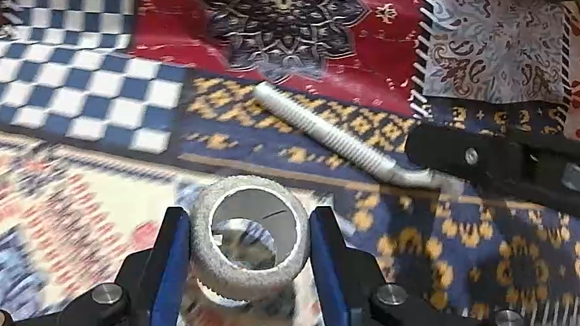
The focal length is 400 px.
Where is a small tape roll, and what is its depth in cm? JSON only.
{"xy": [266, 203], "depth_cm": 12.2}
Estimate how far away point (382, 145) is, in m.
0.19
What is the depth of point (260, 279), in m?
0.11
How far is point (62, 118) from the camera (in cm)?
16.7
